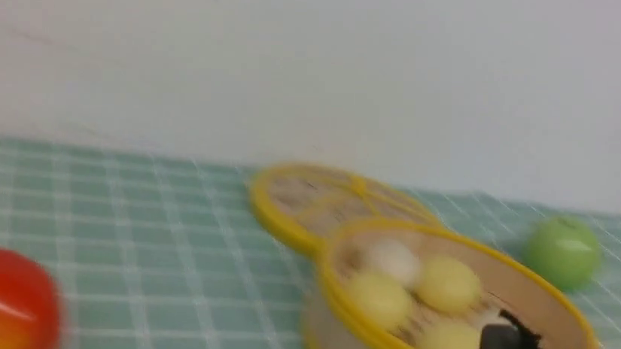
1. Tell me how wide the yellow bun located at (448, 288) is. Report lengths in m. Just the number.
0.057
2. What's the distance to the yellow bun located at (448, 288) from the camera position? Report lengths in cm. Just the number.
58.0
